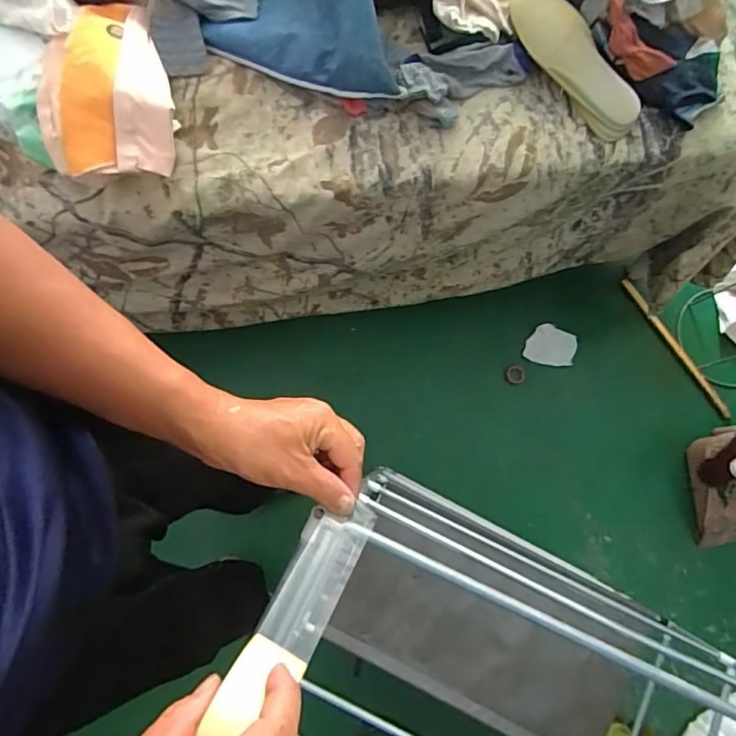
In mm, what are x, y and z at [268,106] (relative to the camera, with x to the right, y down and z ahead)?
(-143, -381, 735)

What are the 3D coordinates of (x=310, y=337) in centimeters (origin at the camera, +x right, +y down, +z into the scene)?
(-15.5, -8.8, 141.8)

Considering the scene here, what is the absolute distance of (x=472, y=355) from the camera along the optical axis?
1.356 meters

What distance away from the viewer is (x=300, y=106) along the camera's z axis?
29.04 inches

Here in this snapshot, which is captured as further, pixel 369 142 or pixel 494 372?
pixel 494 372

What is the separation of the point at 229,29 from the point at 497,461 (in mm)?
1066

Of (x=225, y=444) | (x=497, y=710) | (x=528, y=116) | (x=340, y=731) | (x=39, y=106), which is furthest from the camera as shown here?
(x=340, y=731)

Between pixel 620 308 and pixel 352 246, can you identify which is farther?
pixel 620 308

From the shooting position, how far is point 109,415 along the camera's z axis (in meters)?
0.366

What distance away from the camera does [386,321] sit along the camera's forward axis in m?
1.406

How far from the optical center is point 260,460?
1.213 ft

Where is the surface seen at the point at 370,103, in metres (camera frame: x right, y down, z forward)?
(0.005, -0.389, 0.727)

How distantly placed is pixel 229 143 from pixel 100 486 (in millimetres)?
529

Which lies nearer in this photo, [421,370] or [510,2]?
[510,2]

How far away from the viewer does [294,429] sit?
381 millimetres

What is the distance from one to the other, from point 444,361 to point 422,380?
81 mm

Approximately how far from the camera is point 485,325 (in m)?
1.345

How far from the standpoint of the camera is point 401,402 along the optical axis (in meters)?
1.381

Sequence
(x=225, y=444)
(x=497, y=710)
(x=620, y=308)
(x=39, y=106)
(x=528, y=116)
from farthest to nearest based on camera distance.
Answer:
(x=620, y=308) → (x=497, y=710) → (x=528, y=116) → (x=39, y=106) → (x=225, y=444)

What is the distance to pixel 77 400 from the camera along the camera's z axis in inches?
14.06

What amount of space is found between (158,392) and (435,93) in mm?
564

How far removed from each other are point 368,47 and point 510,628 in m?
0.932

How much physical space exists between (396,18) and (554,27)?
0.744 ft
